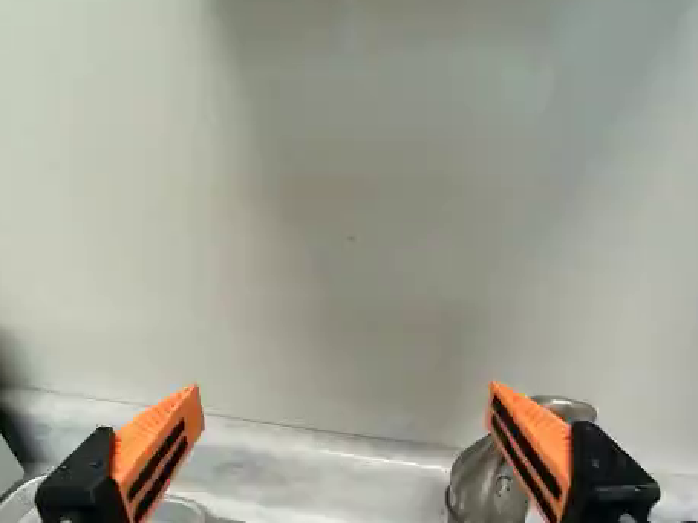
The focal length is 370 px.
**Which sits in front relative to the camera, the spot at (626, 194) or the spot at (228, 326)?**
The spot at (626, 194).

**What's the depth of the spot at (479, 227) in this frame?**
262 mm.

**What's the range from the camera to the spot at (155, 303)?**
339 mm.

**Length of the straight line joining the spot at (547, 308) and the spot at (279, 363)?**
231 mm.

**I'd like to know the distance between the spot at (423, 196) and the spot at (626, 194).**
126 mm.

**If I'm looking through this camera, how far away is the spot at (423, 196)?**
263 mm.

**Quick one: the spot at (547, 308) nearer the lens than the spot at (279, 363)? Answer yes or no.**
Yes.

